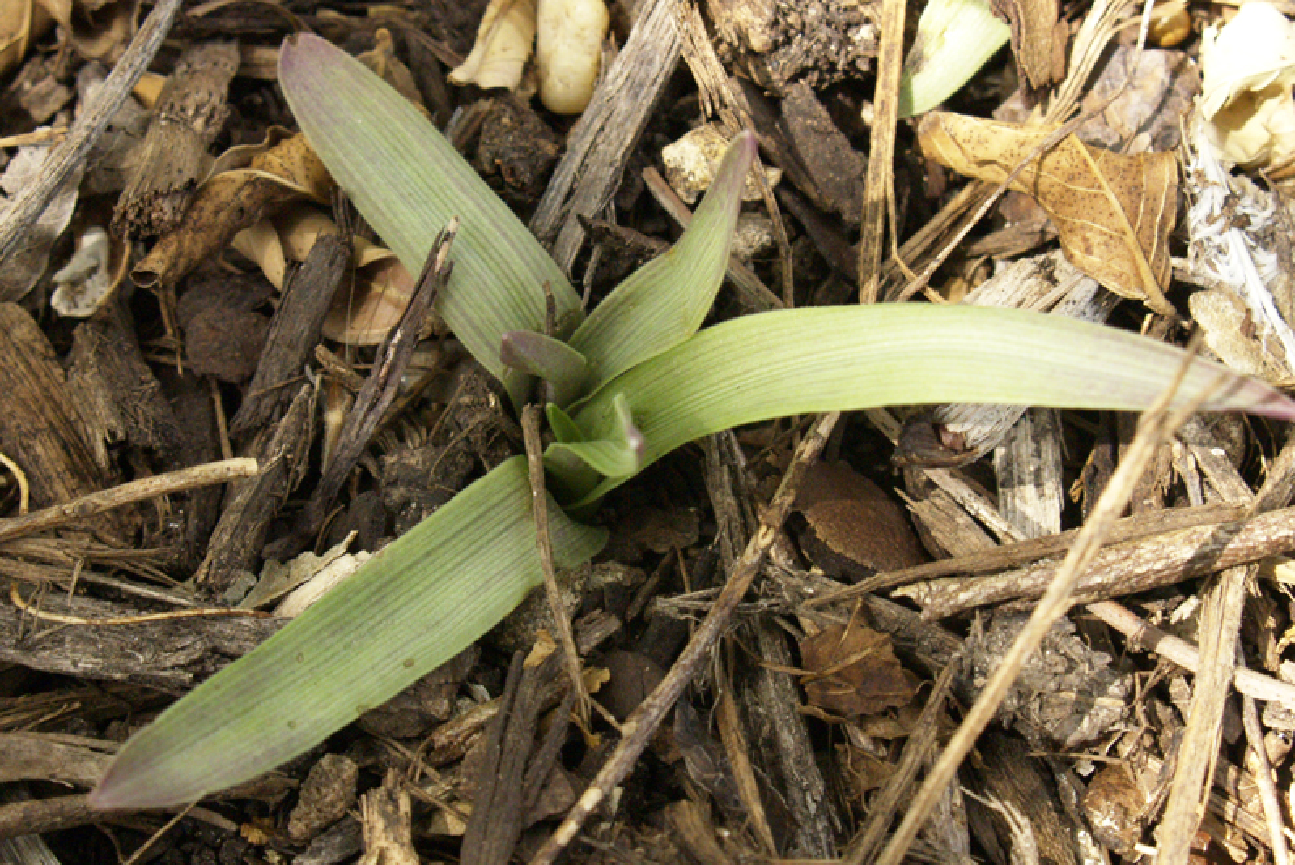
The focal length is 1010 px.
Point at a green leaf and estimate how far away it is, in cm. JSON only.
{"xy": [348, 647], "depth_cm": 14.1}
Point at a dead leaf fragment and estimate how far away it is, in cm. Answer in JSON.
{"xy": [1077, 196], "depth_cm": 17.5}
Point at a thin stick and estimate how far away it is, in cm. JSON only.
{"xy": [547, 559], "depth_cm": 14.9}
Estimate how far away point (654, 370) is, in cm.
15.7
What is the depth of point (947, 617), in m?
0.17
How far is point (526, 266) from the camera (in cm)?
17.0
